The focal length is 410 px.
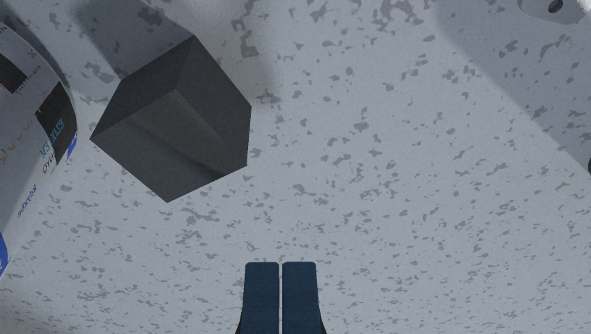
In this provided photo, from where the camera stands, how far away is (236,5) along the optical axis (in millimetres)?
115

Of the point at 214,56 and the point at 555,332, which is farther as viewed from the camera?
the point at 555,332

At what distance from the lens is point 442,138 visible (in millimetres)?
151

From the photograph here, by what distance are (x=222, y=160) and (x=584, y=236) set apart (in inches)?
7.19

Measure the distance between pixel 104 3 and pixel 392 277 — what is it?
179mm

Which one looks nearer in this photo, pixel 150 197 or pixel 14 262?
pixel 150 197

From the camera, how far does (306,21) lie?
0.119 m

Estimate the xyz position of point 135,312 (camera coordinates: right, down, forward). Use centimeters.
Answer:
(-9.2, 8.4, 23.3)

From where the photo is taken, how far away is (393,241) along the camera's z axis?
194 mm

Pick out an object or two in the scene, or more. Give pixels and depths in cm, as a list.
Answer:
- block (177, 122): 10.5 cm

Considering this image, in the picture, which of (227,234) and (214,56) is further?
(227,234)

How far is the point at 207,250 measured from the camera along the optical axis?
7.64 inches

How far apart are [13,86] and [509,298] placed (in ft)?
0.837

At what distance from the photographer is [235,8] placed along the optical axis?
0.116 metres

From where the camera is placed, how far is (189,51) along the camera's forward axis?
11.3cm

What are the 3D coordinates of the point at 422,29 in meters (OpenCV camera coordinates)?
(0.038, -0.041, 0.122)

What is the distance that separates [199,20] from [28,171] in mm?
62

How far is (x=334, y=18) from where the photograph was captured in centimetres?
11.9
